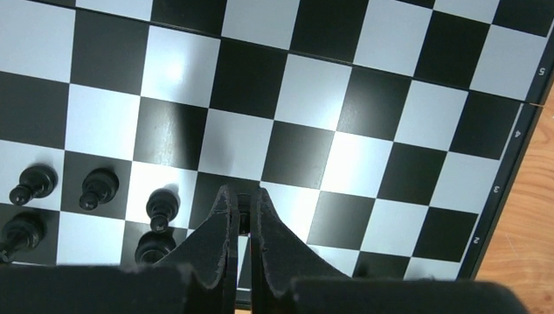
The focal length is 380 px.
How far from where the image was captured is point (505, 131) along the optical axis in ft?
0.679

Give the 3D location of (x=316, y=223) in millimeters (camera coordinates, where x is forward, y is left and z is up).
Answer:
(203, -21, -35)

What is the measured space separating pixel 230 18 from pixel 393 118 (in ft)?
0.307

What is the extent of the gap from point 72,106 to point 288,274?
5.50 inches

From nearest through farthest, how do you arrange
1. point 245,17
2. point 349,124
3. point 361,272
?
point 245,17, point 349,124, point 361,272

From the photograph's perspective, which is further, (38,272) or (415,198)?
(415,198)

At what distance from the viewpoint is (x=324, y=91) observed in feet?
0.600

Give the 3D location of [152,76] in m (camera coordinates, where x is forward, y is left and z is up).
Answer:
(0.167, 0.057, 0.036)

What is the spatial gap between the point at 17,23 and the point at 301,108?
0.428 ft

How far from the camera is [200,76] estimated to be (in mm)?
171

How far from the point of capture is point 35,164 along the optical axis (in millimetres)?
169

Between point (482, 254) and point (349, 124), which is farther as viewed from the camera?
point (482, 254)

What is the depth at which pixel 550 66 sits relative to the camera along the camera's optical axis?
201 millimetres

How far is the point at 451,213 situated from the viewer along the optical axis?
8.51 inches

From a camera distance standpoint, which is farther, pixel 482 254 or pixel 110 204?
pixel 482 254

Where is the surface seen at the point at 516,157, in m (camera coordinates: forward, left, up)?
(0.213, -0.129, 0.000)

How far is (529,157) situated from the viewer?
9.21 inches

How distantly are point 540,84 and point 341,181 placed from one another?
0.374ft

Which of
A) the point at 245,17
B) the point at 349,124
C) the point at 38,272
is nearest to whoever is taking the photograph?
the point at 38,272

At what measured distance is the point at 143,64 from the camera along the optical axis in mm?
165

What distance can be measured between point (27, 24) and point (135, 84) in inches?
2.00

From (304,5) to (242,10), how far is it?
28 millimetres

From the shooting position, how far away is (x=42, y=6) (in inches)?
5.95
